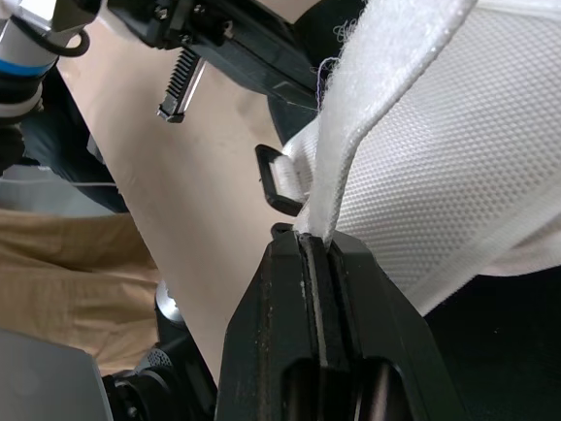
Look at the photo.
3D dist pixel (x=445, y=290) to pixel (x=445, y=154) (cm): 4
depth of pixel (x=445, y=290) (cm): 10
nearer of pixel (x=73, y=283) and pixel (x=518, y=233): pixel (x=518, y=233)
